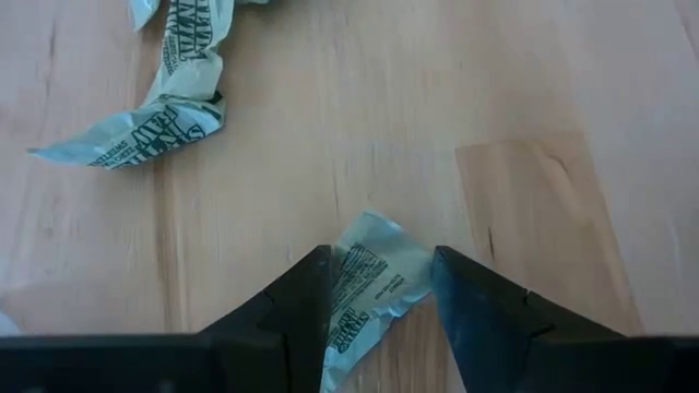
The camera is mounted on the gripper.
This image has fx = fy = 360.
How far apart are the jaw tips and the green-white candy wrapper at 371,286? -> Something like 0.009 meters.
